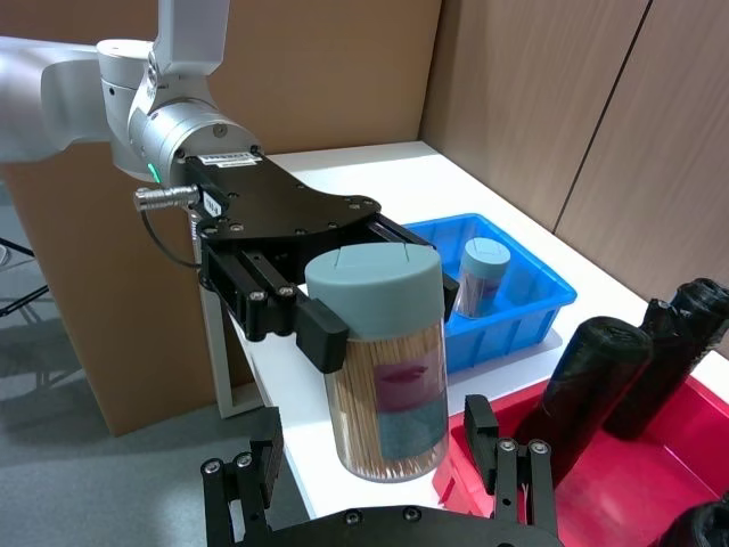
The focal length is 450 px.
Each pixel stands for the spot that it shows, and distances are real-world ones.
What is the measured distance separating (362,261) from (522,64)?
65.6cm

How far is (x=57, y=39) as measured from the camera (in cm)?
56.9

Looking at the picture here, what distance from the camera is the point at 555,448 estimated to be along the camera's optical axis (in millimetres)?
318

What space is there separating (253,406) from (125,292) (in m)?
0.449

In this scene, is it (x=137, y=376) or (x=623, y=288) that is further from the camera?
(x=137, y=376)

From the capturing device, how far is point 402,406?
0.498 feet

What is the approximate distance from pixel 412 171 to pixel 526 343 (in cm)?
43.2

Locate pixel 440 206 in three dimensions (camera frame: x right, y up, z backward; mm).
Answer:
(126, 109, -725)

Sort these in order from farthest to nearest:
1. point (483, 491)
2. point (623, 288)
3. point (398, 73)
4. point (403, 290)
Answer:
point (398, 73) > point (623, 288) > point (483, 491) > point (403, 290)

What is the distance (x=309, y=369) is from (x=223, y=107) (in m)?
0.497

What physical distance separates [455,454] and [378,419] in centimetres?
17.4

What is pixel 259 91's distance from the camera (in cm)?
73.6

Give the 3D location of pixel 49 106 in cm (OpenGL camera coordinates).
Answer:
(-20.5, 11.0, -29.1)

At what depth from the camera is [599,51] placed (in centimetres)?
57.0

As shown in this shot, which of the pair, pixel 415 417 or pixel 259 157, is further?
pixel 259 157

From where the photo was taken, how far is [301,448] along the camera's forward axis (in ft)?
1.219

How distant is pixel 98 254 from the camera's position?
0.747 meters

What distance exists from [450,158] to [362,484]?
0.678 m

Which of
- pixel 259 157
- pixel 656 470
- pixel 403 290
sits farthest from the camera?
pixel 656 470

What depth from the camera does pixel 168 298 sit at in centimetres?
86.3

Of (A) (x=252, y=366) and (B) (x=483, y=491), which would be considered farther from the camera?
(A) (x=252, y=366)

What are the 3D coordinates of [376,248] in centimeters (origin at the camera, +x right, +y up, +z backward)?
(0.5, 0.9, -17.0)

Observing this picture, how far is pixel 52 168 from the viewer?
63.9 cm
